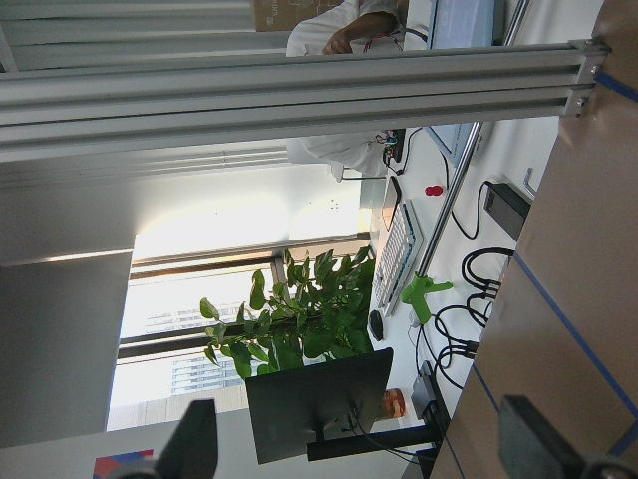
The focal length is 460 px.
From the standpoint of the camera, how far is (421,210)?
1092mm

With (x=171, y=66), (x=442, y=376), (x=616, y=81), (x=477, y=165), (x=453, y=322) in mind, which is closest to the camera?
(x=171, y=66)

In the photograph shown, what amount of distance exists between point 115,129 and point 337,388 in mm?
798

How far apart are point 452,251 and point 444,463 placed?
16.88 inches

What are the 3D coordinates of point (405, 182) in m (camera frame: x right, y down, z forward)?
(0.212, -0.145, 1.172)

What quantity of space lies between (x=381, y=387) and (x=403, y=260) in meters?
0.32

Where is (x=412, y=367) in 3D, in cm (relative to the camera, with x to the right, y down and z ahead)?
(25.4, 35.7, 129.3)

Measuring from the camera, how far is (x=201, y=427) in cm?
12.8

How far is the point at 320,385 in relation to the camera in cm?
99.3

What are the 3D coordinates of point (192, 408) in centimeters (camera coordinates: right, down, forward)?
(-3.8, 5.0, 13.9)

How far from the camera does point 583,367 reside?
50.1 centimetres

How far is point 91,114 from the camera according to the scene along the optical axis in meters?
0.36

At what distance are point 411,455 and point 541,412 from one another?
68.0 centimetres

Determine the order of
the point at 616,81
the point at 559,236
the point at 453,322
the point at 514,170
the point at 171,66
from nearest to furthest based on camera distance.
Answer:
the point at 171,66 < the point at 616,81 < the point at 559,236 < the point at 514,170 < the point at 453,322

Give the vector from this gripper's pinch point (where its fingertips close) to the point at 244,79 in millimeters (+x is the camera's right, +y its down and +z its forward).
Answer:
(-72, -184, 206)

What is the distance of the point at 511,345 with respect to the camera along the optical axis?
639mm

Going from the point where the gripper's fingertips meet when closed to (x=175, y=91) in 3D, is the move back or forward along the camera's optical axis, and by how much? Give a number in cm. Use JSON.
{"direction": "forward", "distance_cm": 20.5}

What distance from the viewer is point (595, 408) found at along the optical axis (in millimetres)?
490

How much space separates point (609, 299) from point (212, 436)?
0.44 m

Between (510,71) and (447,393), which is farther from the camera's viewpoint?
(447,393)

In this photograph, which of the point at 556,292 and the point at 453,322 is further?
the point at 453,322

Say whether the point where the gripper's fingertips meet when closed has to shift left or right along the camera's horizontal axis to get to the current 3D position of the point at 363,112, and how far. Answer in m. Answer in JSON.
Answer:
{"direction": "right", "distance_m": 0.025}

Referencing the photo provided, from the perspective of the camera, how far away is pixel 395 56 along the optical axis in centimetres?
38.9

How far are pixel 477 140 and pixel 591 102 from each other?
0.930 ft

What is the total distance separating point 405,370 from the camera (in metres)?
1.36

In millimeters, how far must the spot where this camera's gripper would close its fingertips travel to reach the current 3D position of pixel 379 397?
997

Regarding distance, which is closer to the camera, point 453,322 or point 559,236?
point 559,236
